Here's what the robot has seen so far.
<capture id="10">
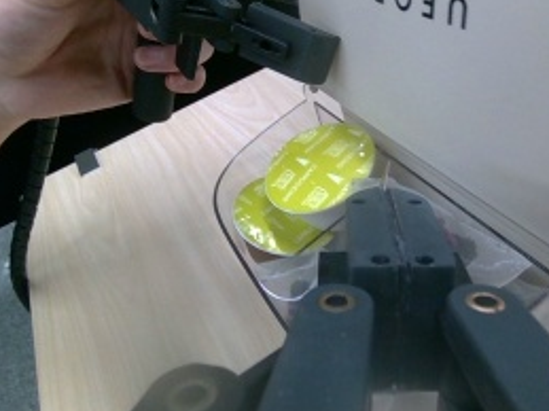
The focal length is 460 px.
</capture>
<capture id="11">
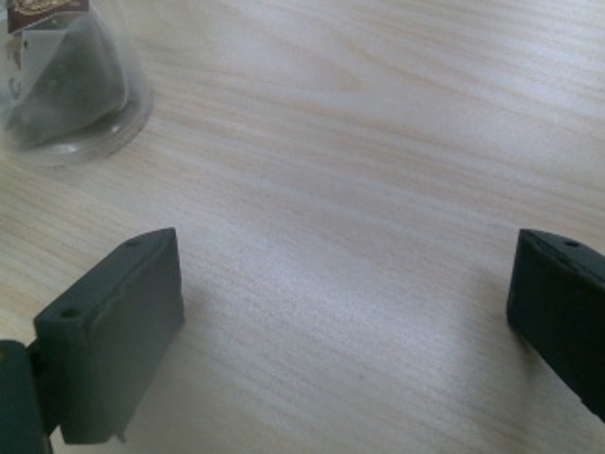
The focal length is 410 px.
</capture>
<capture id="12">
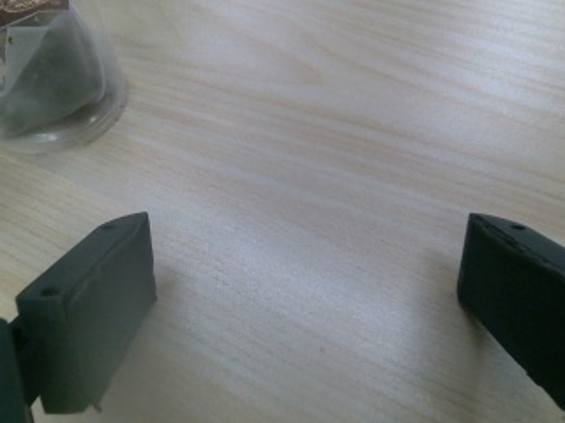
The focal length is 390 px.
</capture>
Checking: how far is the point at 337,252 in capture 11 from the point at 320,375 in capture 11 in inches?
~1.4 inches

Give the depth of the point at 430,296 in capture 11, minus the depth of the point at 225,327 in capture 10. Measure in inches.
-7.5 inches

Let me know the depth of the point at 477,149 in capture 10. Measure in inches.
~5.5 inches

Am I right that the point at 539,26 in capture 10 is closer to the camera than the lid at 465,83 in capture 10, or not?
Yes

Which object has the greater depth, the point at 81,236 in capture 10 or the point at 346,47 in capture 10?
The point at 81,236 in capture 10

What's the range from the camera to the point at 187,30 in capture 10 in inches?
~7.6 inches

